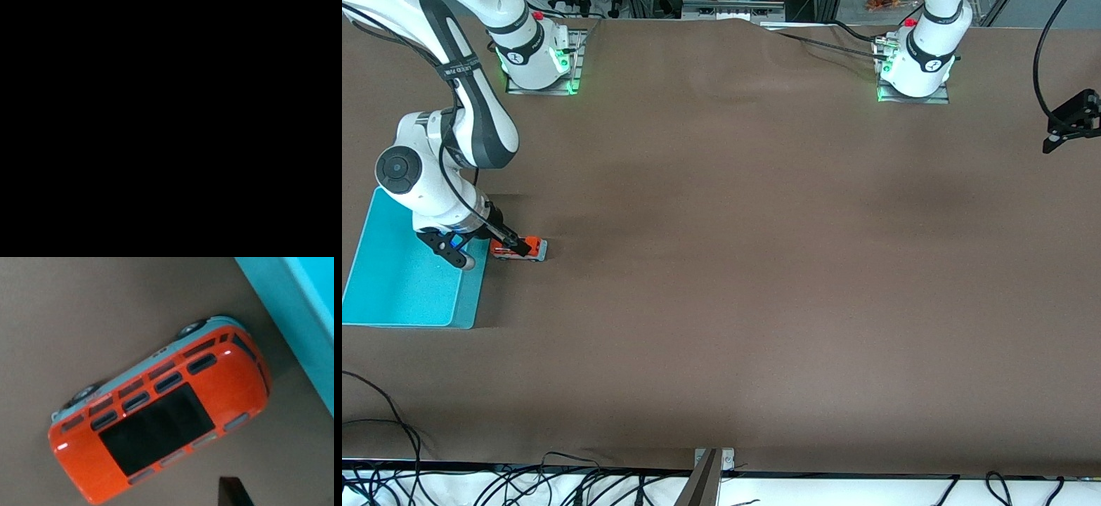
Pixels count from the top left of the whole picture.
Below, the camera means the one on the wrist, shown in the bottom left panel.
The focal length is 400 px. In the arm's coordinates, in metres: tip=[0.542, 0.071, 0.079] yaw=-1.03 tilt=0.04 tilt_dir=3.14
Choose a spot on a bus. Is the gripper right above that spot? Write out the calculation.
Bus: pixel (160, 423)
Spot straight below the gripper: (109, 454)
Error right in the picture ≈ 0.025 m
Error up in the picture ≈ 0.016 m
Picture right, in the arm's axes = (cos(yaw), sin(yaw)) = (cos(-1.03), sin(-1.03)) = (0.515, -0.857)
Picture up, in the arm's axes = (-sin(yaw), cos(yaw)) = (0.857, 0.515)
Move = error right × picture right + error up × picture up = 0.025 × (0.515, -0.857) + 0.016 × (0.857, 0.515) = (0.027, -0.013) m
New position = tip + move = (0.542, 0.071) + (0.027, -0.013) = (0.569, 0.058) m
Length of the move = √(0.027² + (-0.013)²) = 0.030 m
Lined up (within 0.02 m)? 0.030 ≥ 0.02, so no
